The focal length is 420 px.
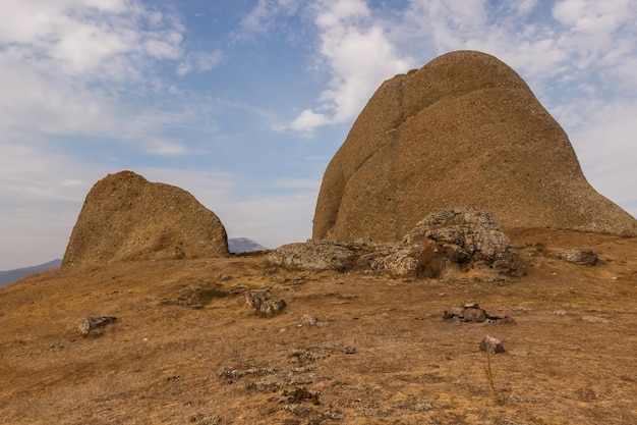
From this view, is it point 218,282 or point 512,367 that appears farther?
point 218,282

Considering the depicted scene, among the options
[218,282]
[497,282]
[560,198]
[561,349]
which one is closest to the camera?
[561,349]

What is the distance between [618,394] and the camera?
22.5 feet

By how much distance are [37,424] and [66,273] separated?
24.4 metres

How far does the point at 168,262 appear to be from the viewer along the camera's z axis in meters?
27.3

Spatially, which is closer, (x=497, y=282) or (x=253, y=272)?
(x=497, y=282)

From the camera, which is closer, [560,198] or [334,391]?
[334,391]

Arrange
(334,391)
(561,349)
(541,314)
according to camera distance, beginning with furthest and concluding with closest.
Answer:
(541,314) → (561,349) → (334,391)

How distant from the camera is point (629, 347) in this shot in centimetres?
949

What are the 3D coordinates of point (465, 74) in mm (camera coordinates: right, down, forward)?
(14795, -13822, 42625)

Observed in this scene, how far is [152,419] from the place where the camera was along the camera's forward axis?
7207mm

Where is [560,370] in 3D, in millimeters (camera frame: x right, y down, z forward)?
(4595, 2999, 8055)

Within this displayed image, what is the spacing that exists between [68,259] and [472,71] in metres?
40.9

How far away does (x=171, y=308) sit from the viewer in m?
17.7

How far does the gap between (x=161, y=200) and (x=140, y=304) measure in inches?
673

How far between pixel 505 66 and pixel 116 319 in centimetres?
4286

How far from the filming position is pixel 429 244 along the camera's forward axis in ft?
66.9

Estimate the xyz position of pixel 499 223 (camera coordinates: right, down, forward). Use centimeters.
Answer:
(1462, 91, 3428)

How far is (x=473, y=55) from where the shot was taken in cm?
4397

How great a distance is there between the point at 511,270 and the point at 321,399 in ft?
50.4

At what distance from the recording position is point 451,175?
3831 centimetres

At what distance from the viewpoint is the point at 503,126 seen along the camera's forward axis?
3878cm

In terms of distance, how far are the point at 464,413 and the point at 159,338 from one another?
10782 millimetres
